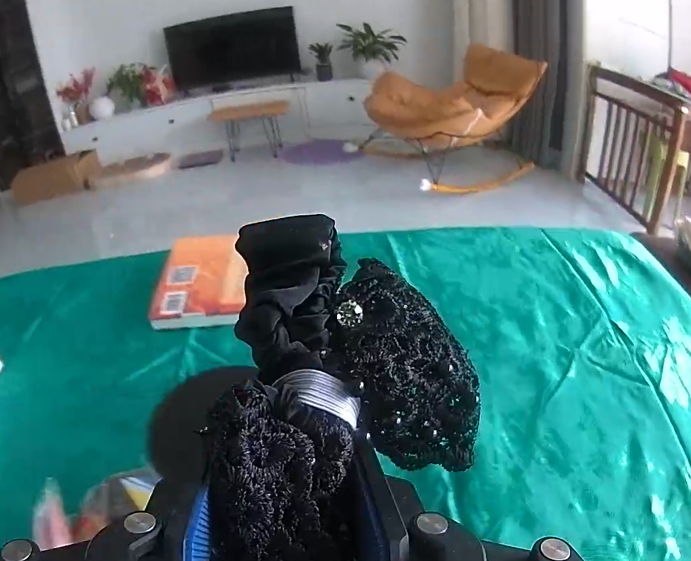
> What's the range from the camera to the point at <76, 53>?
2.213 m or so.
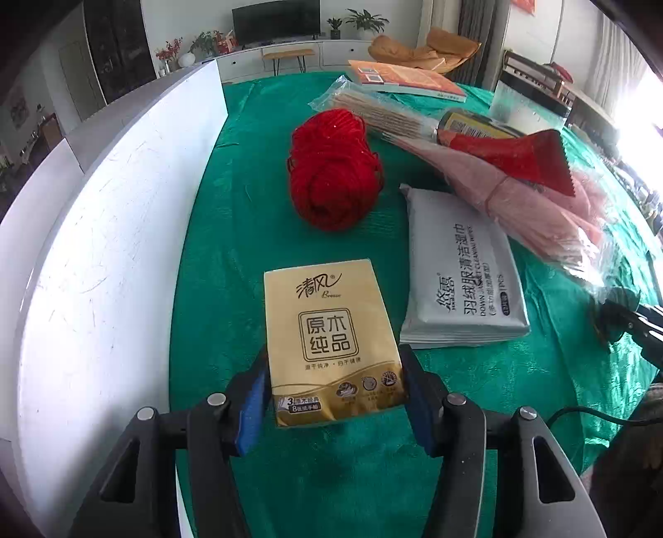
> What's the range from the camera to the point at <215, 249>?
0.167 m or so.
